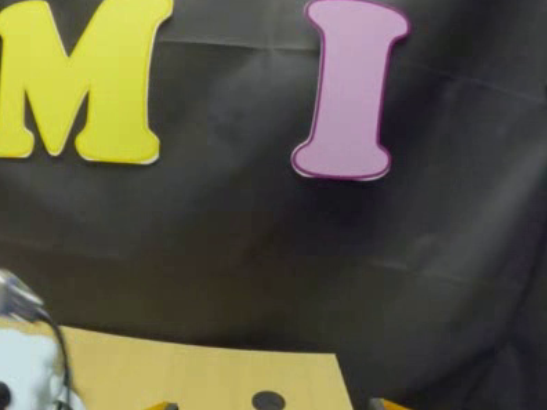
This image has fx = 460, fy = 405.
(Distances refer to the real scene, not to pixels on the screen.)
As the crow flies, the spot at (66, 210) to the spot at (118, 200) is 98 millimetres.
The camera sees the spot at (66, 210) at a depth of 707 millimetres.
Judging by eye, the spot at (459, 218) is 782 millimetres from the camera.
